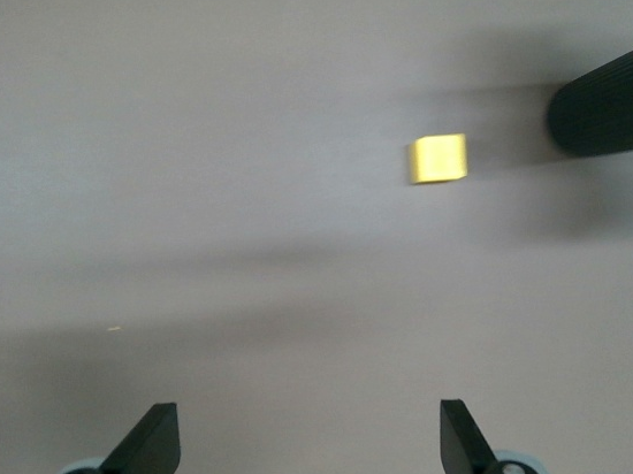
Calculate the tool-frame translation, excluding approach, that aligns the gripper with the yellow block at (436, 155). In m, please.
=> right: 0.126, then up: 0.123
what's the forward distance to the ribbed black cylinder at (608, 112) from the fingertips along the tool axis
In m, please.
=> 0.294
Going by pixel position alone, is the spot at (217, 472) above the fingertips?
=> no
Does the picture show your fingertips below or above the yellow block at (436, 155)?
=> below
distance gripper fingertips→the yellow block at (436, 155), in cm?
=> 40.3
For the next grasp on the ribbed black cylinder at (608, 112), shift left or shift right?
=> right
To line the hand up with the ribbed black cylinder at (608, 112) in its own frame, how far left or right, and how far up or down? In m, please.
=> right: 0.282, then up: 0.161
